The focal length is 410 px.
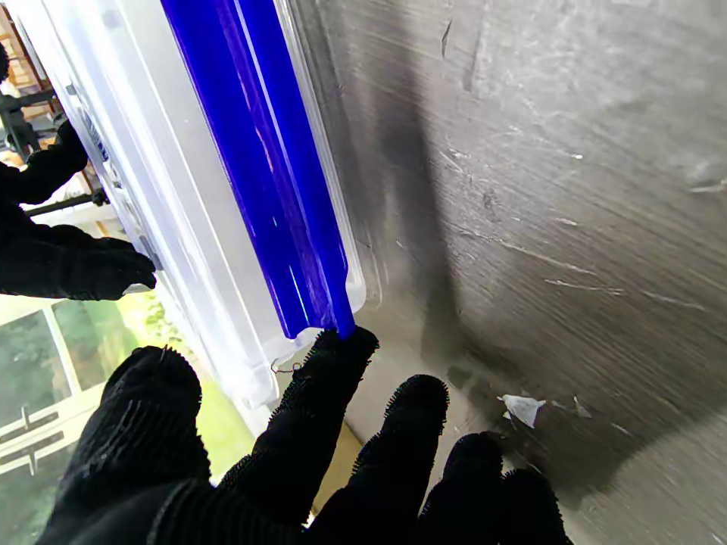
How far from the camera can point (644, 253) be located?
0.283 ft

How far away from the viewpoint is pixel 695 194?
75mm

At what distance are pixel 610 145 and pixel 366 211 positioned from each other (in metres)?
0.09

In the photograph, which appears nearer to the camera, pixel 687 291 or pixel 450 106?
pixel 687 291

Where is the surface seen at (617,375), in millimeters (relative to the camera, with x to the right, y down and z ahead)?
(60, 25, 103)

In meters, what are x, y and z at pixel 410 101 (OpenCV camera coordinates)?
(0.012, -0.047, 0.117)

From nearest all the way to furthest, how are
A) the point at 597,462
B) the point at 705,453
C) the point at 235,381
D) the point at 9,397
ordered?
the point at 705,453
the point at 597,462
the point at 235,381
the point at 9,397

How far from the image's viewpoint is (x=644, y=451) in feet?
0.34

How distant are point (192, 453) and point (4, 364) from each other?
2.291 feet

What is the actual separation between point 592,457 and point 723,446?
0.04 meters

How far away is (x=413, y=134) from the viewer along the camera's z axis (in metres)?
0.12

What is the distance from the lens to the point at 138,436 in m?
0.07

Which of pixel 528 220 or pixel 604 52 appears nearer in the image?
pixel 604 52

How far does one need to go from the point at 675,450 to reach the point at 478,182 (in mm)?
78

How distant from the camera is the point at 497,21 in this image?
0.09 m

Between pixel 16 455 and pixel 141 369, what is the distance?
22.03 inches

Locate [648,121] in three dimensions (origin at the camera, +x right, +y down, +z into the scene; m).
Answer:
(0.049, -0.026, 0.076)

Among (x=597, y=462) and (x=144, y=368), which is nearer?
(x=144, y=368)

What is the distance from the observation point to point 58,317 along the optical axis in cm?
64.8

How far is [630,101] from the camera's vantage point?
0.253 feet

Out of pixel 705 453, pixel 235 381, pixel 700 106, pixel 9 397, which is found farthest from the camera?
pixel 9 397

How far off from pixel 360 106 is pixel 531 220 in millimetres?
65

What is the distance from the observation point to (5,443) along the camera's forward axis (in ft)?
1.52
